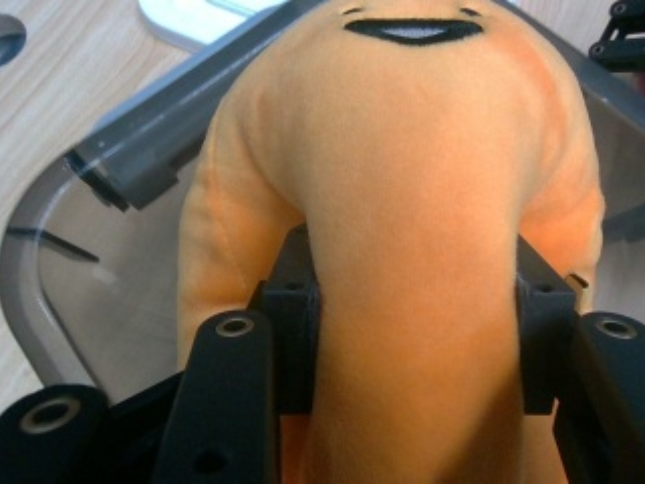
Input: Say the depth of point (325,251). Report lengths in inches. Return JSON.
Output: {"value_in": 3.3}
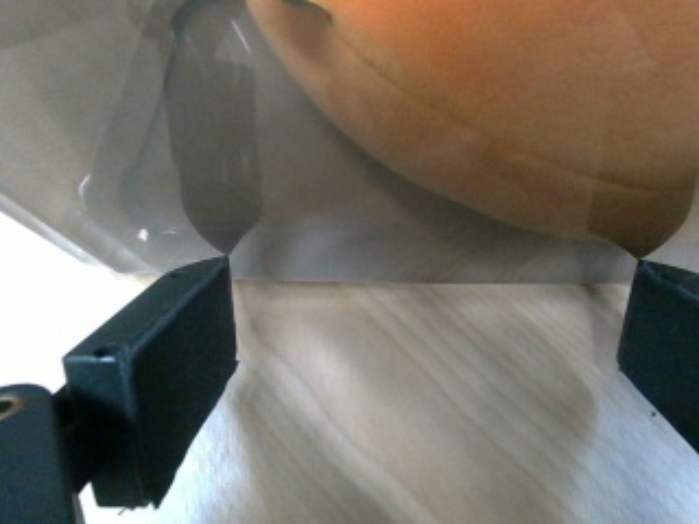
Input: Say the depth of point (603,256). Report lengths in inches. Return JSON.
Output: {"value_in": 3.5}
